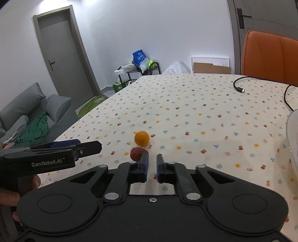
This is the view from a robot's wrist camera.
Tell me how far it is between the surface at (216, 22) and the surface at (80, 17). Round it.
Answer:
approximately 237 cm
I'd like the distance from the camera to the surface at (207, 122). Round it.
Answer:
approximately 23 cm
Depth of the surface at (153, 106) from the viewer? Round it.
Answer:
approximately 31 cm
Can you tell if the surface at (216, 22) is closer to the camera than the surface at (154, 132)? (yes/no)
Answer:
no
